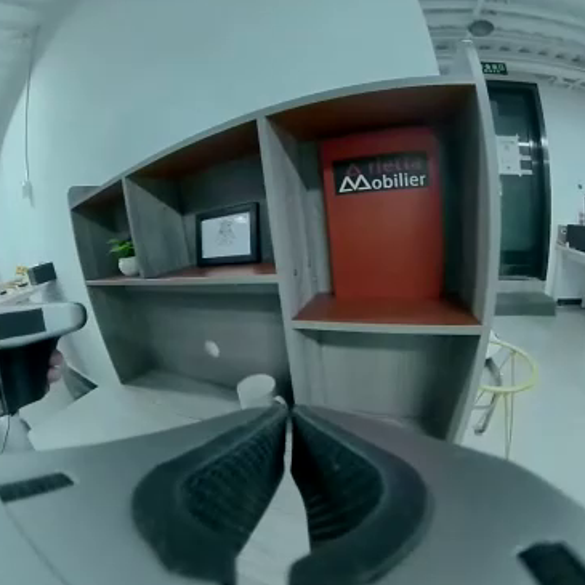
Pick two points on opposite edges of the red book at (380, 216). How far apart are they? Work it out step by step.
True size ≈ 16.9 cm
Opposite edges: (325, 219), (441, 213)
Size in pixels = √((441 − 325)² + (219 − 213)²) = 116 px
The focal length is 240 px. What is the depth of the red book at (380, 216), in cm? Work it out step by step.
Depth = focal length × true size / size in pixels = 240 × 16.9 / 116 = 35.0 cm
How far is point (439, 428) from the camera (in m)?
0.388
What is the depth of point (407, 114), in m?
0.259
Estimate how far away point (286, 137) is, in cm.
31.5
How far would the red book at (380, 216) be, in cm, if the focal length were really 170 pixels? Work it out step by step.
Depth = focal length × true size / size in pixels = 170 × 16.9 / 116 = 24.8 cm
